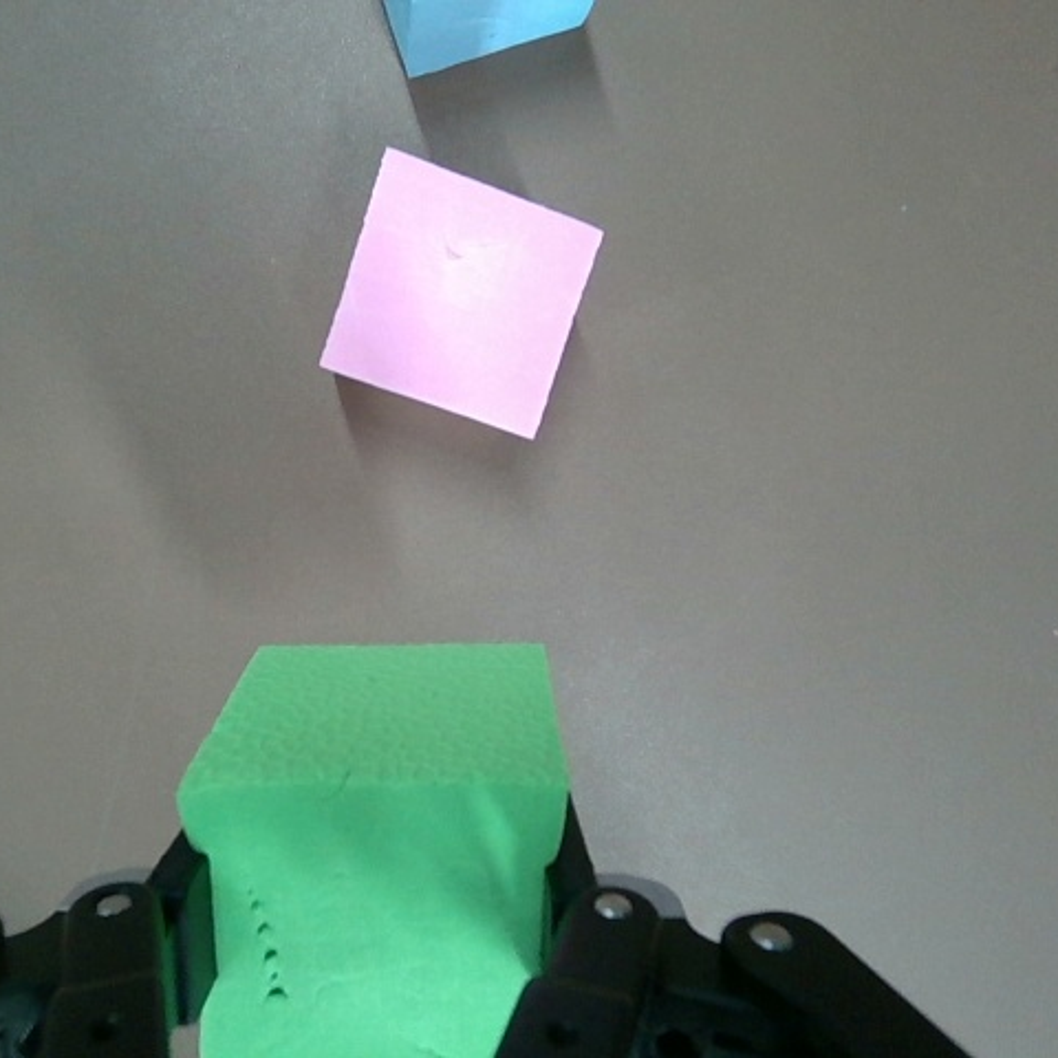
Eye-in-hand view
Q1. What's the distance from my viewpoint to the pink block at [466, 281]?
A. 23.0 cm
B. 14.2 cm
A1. A

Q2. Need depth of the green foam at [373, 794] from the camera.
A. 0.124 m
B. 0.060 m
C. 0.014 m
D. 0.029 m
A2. A

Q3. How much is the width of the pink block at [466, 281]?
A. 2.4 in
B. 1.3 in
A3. A

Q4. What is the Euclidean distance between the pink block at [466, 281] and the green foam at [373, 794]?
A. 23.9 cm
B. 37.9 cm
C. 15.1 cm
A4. C

